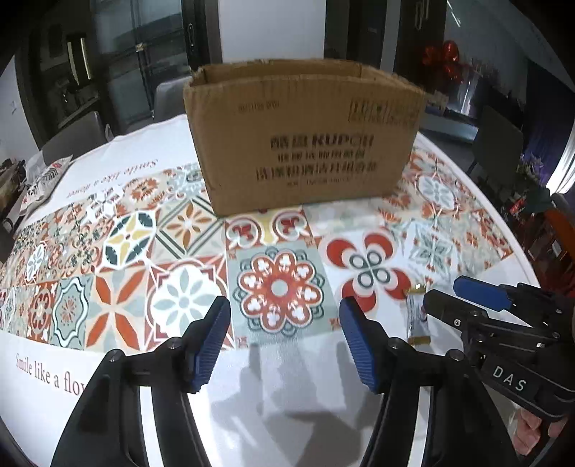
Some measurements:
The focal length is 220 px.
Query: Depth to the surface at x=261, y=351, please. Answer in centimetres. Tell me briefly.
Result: 16.2 centimetres.
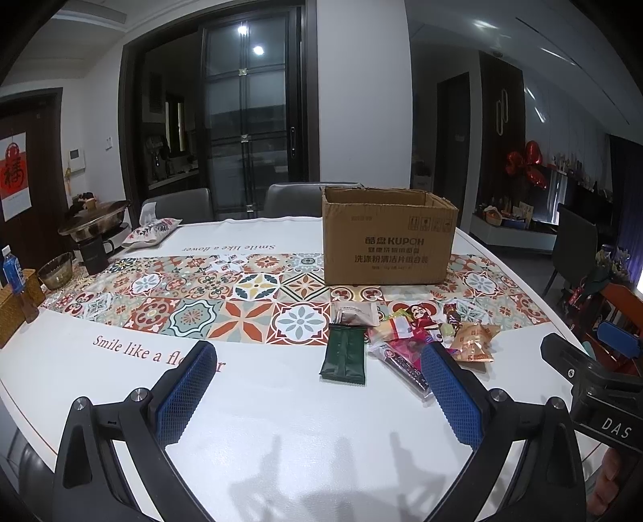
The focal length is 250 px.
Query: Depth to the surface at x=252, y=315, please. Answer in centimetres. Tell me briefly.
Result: 37.1 centimetres.
